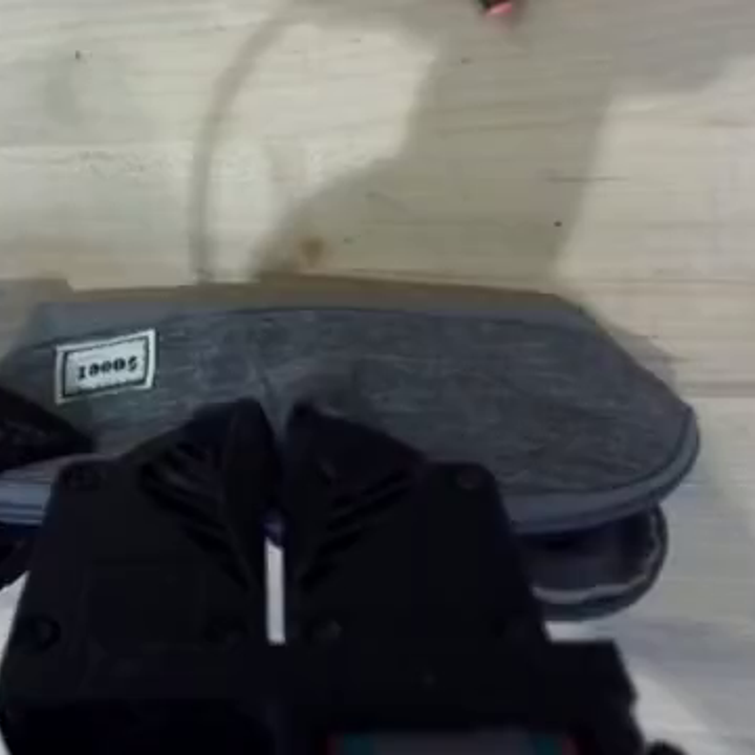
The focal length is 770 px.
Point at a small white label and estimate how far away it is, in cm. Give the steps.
Location: (108, 365)
Opposite edges: (55, 373), (157, 357)
Span in the image = √((157 - 55)² + (373 - 357)²) = 103 px
Actual span ≈ 3.5 cm
Depth = focal length × actual span / span in the image = 770 × 3.5 / 103 = 26.2 cm
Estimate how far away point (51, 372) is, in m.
0.257
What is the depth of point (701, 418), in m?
0.271
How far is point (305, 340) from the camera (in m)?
0.238
